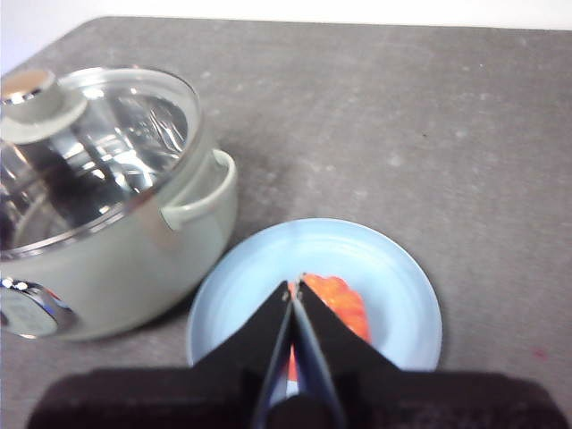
The straight-line distance between point (379, 275) and the plate near (393, 285) is 0.016 m.
Measured from the camera, the plate near (393, 285) is 0.352 m away.
The z-distance from the camera to point (199, 341) is 0.329 m.
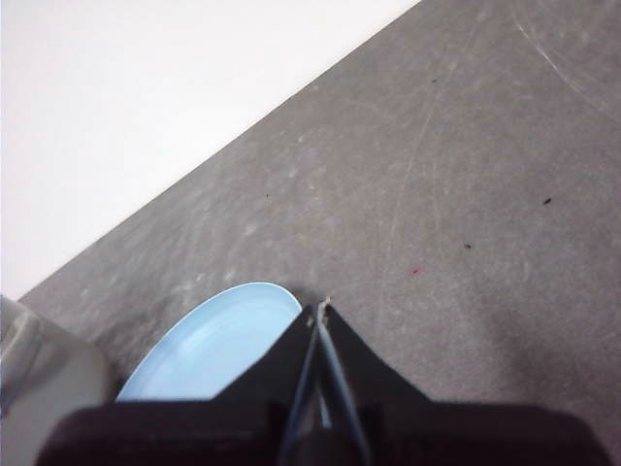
The straight-line distance between point (580, 342) and the blue plate near (209, 344) is 0.274 m.
Measured from the camera, the blue plate near (209, 344) is 0.368 m away.
The z-distance from the camera to point (158, 41) is 0.673 m.
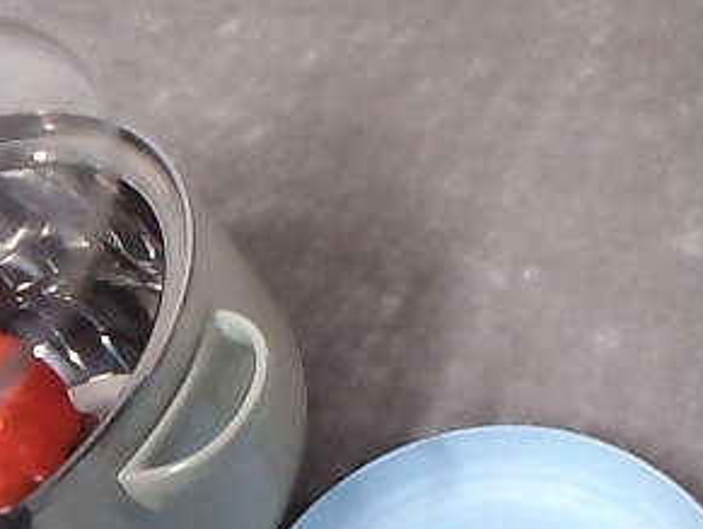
The straight-line distance between the steamer near (211, 477) and point (196, 216) is 0.098 m.
Measured from the camera, the steamer near (211, 477) is 0.383 m away.
The z-distance from the camera to point (547, 332) is 0.486 m.
